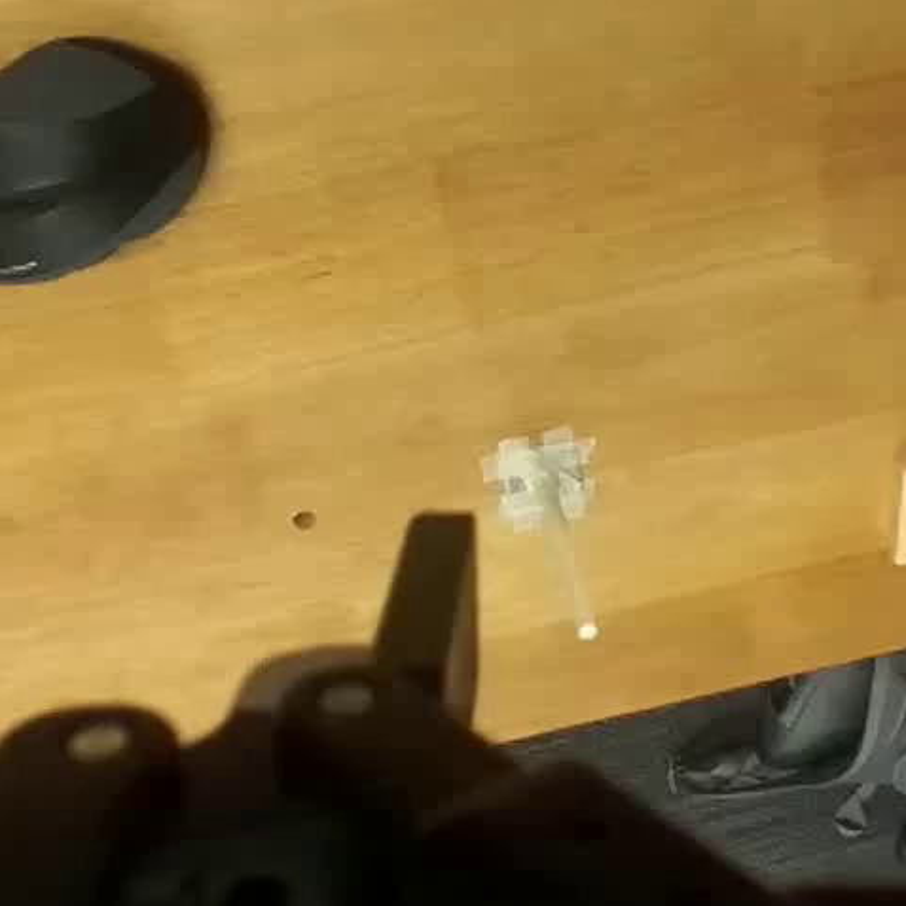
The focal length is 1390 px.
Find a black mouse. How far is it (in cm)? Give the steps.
Location: (48, 165)
Opposite edges: (5, 66), (108, 254)
Span in the image = sqrt((108 - 5)**2 + (254 - 66)**2) = 214 px
Physical span ~ 6.5 cm
Depth = focal length * physical span / span in the image = 1390 * 6.5 / 214 = 42.2 cm
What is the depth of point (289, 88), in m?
0.474
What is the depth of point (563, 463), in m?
0.579
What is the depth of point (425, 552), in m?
0.144
